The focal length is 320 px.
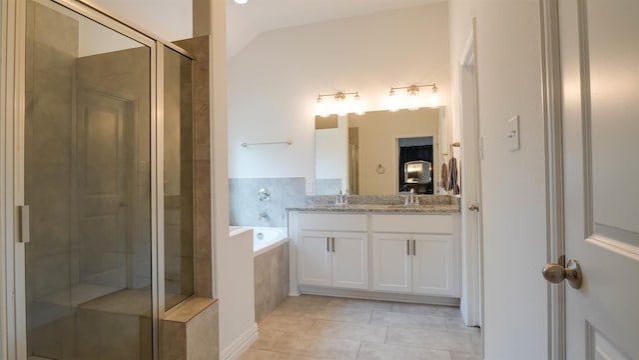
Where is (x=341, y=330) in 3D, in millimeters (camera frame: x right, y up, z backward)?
(167, -1116, -2404)

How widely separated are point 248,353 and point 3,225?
1535 mm

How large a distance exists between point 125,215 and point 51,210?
0.31 metres

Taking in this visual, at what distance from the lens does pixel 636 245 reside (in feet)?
1.84

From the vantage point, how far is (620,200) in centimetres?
59

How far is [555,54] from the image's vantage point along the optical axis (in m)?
0.82

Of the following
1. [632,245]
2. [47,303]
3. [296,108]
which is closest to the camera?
[632,245]

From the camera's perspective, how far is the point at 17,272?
1079 mm

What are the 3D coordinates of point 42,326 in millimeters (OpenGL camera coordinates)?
(-1035, -546, -1209)

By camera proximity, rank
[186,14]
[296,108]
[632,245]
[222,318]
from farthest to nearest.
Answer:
[296,108], [186,14], [222,318], [632,245]

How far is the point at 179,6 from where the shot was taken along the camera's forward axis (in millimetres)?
2785

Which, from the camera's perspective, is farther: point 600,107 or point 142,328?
point 142,328

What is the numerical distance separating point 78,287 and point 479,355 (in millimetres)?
2223

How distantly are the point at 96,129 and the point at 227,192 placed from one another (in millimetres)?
738

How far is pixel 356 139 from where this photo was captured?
3.49 m

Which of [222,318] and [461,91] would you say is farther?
[461,91]

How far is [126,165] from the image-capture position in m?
1.53

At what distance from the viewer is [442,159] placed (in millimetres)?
3209

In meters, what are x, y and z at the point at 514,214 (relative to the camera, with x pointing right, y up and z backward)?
(0.71, -0.13, -1.18)

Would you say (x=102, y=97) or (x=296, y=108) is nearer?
(x=102, y=97)

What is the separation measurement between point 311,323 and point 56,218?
186 centimetres

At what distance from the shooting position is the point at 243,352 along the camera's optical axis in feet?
6.86

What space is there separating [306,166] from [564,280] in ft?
9.62
